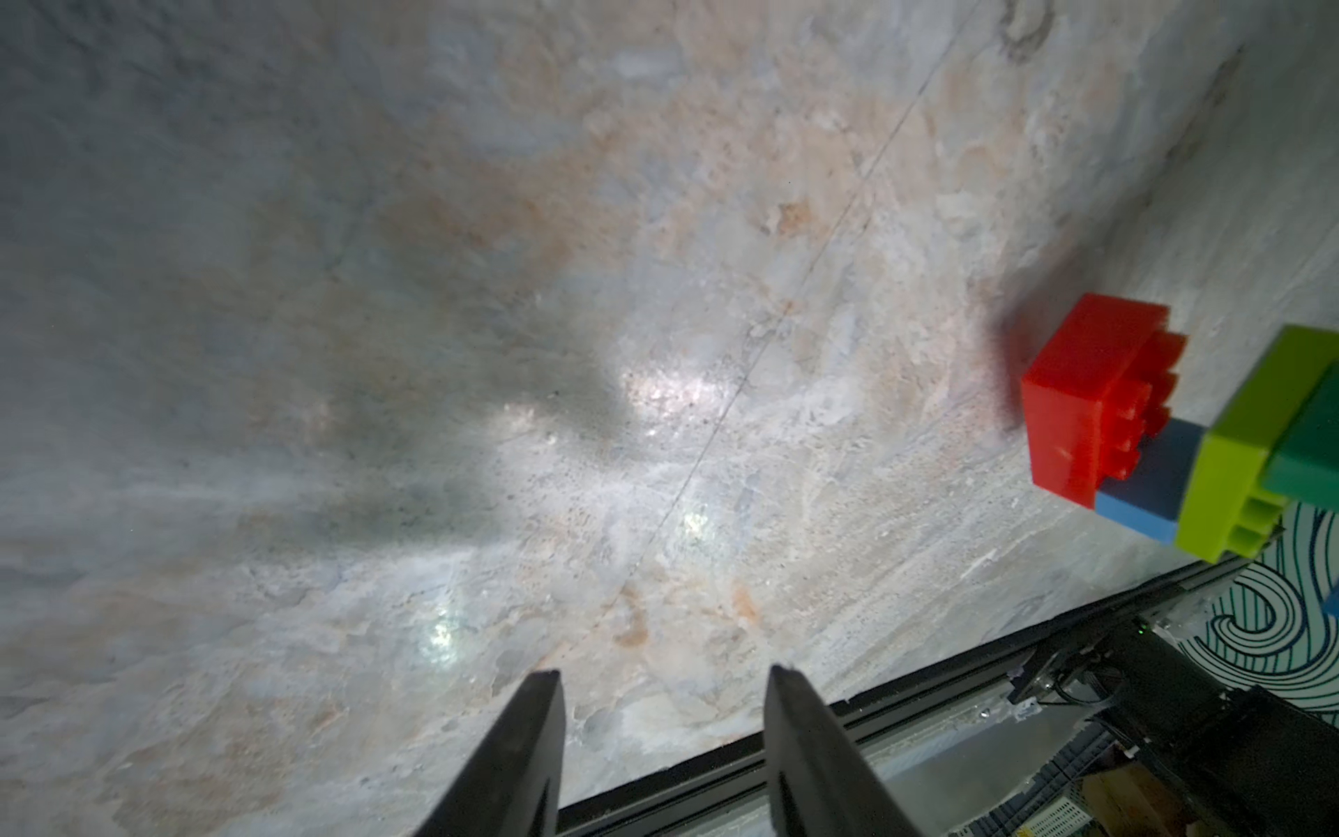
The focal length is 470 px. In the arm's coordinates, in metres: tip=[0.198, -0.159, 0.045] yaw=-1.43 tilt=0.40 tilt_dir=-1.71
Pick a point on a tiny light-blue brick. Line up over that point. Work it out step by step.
Tiny light-blue brick: at (1141, 501)
Going straight down, the gripper lands at: (605, 546)
Error right in the image ≈ 0.161 m
Error up in the image ≈ -0.005 m (measured in the arm's xy plane; from this camera angle, the point appears above the landing spot)
Image right, in the arm's axes = (cos(yaw), sin(yaw)) = (cos(-1.43), sin(-1.43)) = (0.140, -0.990)
Image up, in the arm's axes = (-sin(yaw), cos(yaw)) = (0.990, 0.140)
Move = error right * image right + error up * image up = 0.161 * (0.140, -0.990) + (-0.005) * (0.990, 0.140) = (0.018, -0.160) m
Goal = tip + move = (0.198, -0.159) + (0.018, -0.160) = (0.216, -0.319) m
Length of the move = sqrt(0.018^2 + (-0.160)^2) = 0.161 m
Lined up already (within 0.02 m)? 0.161 >= 0.02, so no
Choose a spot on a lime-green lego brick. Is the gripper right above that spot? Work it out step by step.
Lime-green lego brick: at (1215, 492)
Going straight down, the gripper lands at: (605, 546)
Error right in the image ≈ 0.162 m
Error up in the image ≈ 0.007 m
Image right, in the arm's axes = (cos(yaw), sin(yaw)) = (cos(-1.43), sin(-1.43)) = (0.140, -0.990)
Image up, in the arm's axes = (-sin(yaw), cos(yaw)) = (0.990, 0.140)
Move = error right * image right + error up * image up = 0.162 * (0.140, -0.990) + 0.007 * (0.990, 0.140) = (0.030, -0.159) m
Goal = tip + move = (0.198, -0.159) + (0.030, -0.159) = (0.228, -0.318) m
Length of the move = sqrt(0.030^2 + (-0.159)^2) = 0.162 m
Lined up (within 0.02 m)? 0.162 >= 0.02, so no
